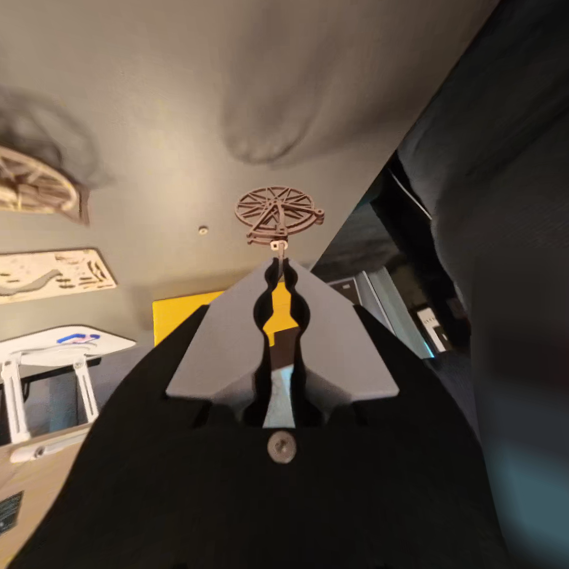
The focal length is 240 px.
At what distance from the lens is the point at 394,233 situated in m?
0.556

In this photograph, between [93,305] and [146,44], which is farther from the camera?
[93,305]

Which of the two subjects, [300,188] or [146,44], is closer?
[146,44]

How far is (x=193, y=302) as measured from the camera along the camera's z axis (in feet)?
1.368

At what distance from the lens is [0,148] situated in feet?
0.404

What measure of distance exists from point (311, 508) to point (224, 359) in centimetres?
4.3

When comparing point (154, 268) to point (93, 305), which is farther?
point (93, 305)

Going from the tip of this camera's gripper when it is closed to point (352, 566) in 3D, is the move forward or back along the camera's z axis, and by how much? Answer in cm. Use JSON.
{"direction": "back", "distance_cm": 11.5}

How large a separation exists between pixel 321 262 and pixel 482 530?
2531mm

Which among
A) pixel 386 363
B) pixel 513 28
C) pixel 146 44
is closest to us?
pixel 386 363

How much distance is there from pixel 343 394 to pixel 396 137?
0.265 meters

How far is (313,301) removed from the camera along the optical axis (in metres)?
0.098

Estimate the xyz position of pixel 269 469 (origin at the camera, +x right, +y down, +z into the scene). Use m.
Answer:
(-0.003, 0.036, 0.047)

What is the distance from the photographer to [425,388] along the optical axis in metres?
0.066

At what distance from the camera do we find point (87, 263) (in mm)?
257

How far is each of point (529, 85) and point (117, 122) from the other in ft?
1.096

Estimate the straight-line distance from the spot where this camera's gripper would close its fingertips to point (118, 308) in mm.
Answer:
356

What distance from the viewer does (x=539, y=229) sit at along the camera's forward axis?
19.9 centimetres

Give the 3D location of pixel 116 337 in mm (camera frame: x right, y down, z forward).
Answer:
(-344, 110, 490)

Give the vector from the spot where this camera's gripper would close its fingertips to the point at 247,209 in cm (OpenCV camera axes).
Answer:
(-2.9, -4.4, 3.7)

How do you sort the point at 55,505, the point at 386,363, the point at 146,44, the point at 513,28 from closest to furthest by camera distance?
the point at 55,505
the point at 386,363
the point at 146,44
the point at 513,28

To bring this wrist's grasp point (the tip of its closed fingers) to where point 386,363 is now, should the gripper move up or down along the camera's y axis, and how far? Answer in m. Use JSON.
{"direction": "down", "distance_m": 0.039}

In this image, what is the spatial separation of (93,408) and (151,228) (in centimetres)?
46.9

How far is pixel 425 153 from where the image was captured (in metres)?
0.303

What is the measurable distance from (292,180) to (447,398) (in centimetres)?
23.1

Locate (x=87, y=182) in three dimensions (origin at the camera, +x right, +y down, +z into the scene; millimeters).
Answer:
(-148, -76, 179)

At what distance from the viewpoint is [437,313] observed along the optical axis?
55.7 cm
